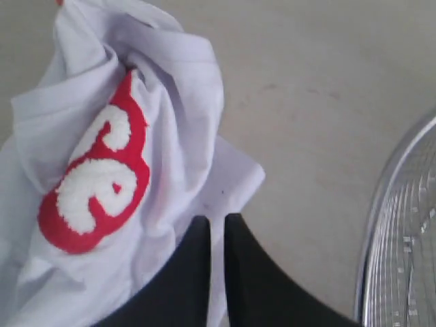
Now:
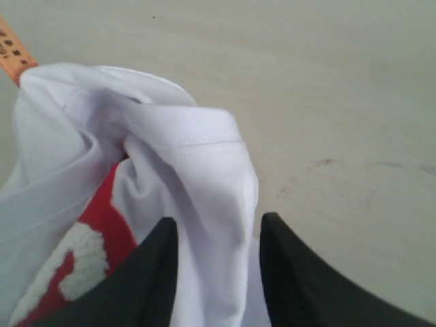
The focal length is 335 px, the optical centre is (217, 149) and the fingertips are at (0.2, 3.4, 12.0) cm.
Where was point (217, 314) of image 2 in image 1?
[193, 169]
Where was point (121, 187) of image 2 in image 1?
[136, 85]
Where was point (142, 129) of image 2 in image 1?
[150, 47]
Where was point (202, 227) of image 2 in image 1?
[187, 120]
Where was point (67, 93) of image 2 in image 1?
[92, 14]
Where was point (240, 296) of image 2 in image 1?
[208, 161]
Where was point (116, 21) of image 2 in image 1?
out of view
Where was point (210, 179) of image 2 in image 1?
[196, 86]
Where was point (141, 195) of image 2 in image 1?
[149, 93]
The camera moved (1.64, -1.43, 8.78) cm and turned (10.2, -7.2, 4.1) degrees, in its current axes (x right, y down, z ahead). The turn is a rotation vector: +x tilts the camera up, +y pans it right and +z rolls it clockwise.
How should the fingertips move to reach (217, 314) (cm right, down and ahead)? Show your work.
In image 1: (193, 169)
Lens distortion: small
Corrected for the turn = (193, 169) rotated by (-10.2, 7.2, -4.1) degrees = (239, 230)
Parallax in y = 230 - 314 = -84 px
Pixels from centre = 230 - 149 = 81 px
Depth = (focal length * move down - pixels from centre * move ahead) / parallax = (335 * (-1.43) - 81 * 8.78) / (-84) = (-479.05 - 711.18) / (-84) = -1190.23 / (-84) = 14.2 cm
Right of the camera = (x - centre x) * depth / focal length = (217 - 217) * 14.2 / 335 = 0.0 cm
Down from the camera = (y - centre y) * depth / focal length = (314 - 149) * 14.2 / 335 = 7.0 cm
Offset = (right, down, depth) - fingertips = (0.0, 7.0, 14.2) - (0.2, 3.4, 12.0) = (-0.2, 3.6, 2.2) cm
If I closed now, would that point be between the fingertips? no
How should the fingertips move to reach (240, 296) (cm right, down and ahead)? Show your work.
In image 1: (208, 161)
Lens distortion: small
Corrected for the turn = (208, 161) rotated by (-10.2, 7.2, -4.1) degrees = (254, 221)
Parallax in y = 221 - 296 = -75 px
Pixels from centre = 221 - 149 = 72 px
Depth = (focal length * move down - pixels from centre * move ahead) / parallax = (335 * (-1.43) - 72 * 8.78) / (-75) = (-479.05 - 632.16) / (-75) = -1111.21 / (-75) = 14.8 cm
Right of the camera = (x - centre x) * depth / focal length = (240 - 217) * 14.8 / 335 = 1.0 cm
Down from the camera = (y - centre y) * depth / focal length = (296 - 149) * 14.8 / 335 = 6.5 cm
Offset = (right, down, depth) - fingertips = (1.0, 6.5, 14.8) - (0.2, 3.4, 12.0) = (0.8, 3.1, 2.8) cm
If I closed now, would that point be between the fingertips? no
